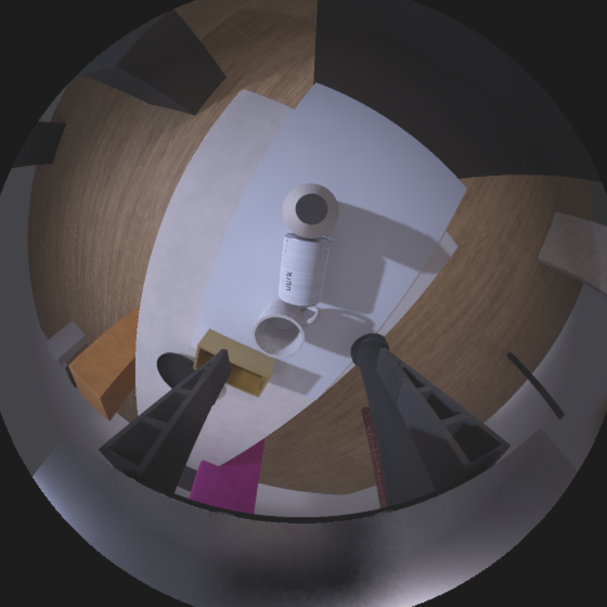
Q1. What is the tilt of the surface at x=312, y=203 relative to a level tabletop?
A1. 0 degrees

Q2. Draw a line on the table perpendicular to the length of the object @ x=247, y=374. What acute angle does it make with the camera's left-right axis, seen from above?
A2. 65 degrees

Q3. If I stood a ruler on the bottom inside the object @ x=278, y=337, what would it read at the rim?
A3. 0.079m

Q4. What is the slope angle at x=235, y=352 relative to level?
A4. 90 degrees

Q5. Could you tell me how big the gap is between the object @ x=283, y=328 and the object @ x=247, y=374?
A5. 0.070m

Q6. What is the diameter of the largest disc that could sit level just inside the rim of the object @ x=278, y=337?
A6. 0.080m

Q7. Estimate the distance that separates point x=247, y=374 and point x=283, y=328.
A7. 0.165m

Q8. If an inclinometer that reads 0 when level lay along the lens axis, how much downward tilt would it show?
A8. 65 degrees

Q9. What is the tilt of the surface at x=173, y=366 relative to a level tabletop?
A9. 0 degrees

